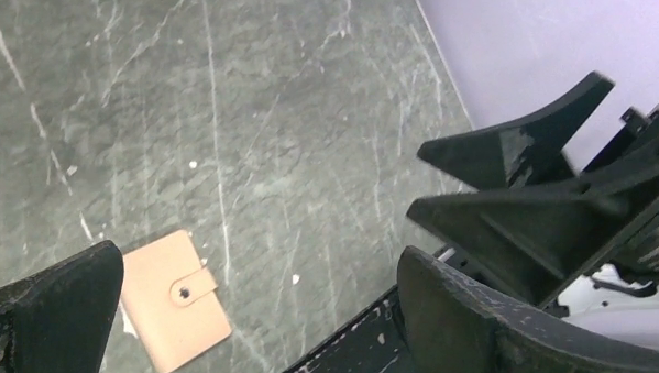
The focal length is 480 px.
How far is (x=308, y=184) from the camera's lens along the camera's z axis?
543 millimetres

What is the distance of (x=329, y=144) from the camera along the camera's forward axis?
1.901ft

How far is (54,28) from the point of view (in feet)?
1.307

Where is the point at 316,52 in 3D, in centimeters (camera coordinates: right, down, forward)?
(-1.8, -16.9, 60.2)

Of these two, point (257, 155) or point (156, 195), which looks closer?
point (156, 195)

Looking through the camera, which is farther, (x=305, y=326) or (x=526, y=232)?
(x=305, y=326)

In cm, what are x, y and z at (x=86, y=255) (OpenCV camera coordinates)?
(-6.5, 1.9, 12.0)

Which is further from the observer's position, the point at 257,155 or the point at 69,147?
the point at 257,155

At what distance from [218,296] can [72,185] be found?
0.542 feet

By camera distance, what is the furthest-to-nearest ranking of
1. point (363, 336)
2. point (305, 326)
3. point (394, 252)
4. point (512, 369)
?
point (394, 252) → point (363, 336) → point (305, 326) → point (512, 369)

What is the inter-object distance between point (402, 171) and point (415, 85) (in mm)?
146

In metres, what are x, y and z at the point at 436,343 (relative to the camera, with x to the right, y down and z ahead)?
(0.025, 0.037, 0.115)

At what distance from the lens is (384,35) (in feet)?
2.290

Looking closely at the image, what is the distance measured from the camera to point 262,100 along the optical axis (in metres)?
0.529

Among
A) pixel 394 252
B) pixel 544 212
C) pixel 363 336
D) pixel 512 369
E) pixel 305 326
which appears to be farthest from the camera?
pixel 394 252

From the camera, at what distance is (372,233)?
590 mm

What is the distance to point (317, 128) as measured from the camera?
572 millimetres

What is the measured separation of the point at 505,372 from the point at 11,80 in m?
0.424

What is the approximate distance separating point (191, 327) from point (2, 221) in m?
0.174

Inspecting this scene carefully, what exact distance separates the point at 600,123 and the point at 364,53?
1.154ft

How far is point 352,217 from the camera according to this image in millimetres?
575

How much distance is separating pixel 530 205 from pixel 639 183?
4.4cm

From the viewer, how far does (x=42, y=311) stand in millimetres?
93
